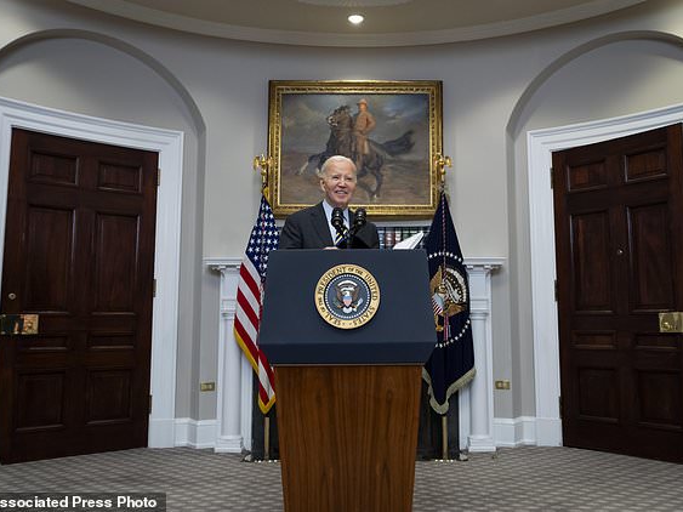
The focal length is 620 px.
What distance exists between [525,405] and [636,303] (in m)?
1.30

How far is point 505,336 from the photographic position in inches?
215

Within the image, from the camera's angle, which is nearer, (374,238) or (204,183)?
(374,238)

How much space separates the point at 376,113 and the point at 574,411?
3201mm

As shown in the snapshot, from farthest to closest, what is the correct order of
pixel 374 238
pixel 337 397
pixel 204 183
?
pixel 204 183 → pixel 374 238 → pixel 337 397

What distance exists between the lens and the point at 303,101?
226 inches

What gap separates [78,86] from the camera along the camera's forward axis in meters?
5.31

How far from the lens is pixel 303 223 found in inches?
128

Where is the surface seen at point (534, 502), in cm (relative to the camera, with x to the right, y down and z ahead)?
(110, 141, 351)

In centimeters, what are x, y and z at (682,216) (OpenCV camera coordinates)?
(262, -30, 469)

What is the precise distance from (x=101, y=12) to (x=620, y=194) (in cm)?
467

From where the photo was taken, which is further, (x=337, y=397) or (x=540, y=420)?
(x=540, y=420)

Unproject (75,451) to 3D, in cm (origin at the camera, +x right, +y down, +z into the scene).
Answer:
(-216, 160, 506)

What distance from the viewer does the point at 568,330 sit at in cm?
539

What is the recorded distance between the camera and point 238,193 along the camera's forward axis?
5.69 meters

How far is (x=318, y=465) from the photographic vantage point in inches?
94.8

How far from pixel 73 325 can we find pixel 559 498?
12.8 ft

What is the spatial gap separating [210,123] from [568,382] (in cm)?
397

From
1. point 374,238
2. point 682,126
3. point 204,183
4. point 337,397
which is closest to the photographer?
point 337,397

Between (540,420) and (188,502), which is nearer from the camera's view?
(188,502)

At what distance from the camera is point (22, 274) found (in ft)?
16.1

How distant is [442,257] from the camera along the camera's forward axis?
5.12 m

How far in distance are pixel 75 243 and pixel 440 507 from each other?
11.9 ft
